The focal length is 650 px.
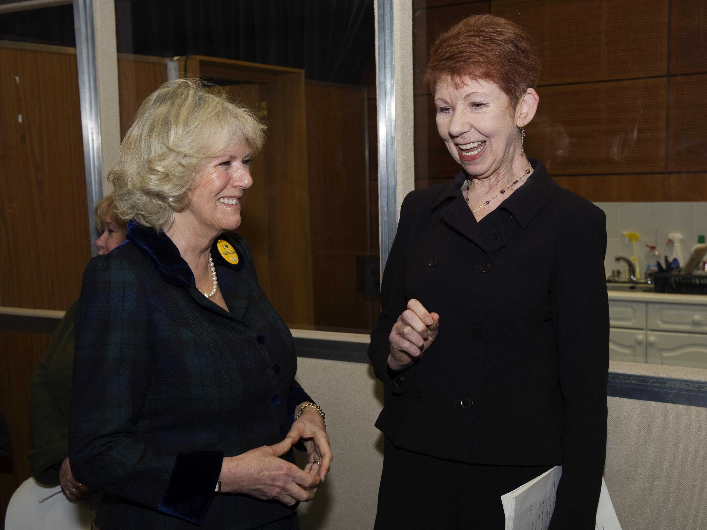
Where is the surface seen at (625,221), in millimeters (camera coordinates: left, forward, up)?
(-1570, 3733, 252)

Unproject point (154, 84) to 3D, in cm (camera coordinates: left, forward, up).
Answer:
(81, 263, 74)

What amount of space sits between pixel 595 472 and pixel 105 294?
3.22ft

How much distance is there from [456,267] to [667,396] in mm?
814

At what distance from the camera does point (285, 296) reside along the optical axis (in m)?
2.62

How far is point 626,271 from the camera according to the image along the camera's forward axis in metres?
3.72

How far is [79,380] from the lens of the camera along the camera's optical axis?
1.18 metres

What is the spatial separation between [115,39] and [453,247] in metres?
1.86

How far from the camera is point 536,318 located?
49.3 inches

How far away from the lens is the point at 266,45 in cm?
262

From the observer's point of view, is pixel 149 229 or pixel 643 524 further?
pixel 643 524

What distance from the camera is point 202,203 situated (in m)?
1.38

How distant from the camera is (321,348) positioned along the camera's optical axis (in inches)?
87.7

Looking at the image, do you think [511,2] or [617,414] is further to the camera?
[511,2]

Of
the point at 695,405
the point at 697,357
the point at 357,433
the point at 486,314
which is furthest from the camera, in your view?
the point at 697,357

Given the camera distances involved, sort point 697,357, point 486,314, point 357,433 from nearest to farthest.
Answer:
point 486,314, point 357,433, point 697,357

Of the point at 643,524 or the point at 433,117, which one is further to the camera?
the point at 433,117

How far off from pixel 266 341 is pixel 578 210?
0.71m

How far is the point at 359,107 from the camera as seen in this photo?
7.96ft

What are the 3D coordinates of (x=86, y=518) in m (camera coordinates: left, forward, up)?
(0.80, 1.93, -0.76)

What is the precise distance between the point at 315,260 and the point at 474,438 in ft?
4.68

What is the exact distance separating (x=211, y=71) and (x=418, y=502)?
1993 millimetres

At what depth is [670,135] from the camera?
2908 millimetres
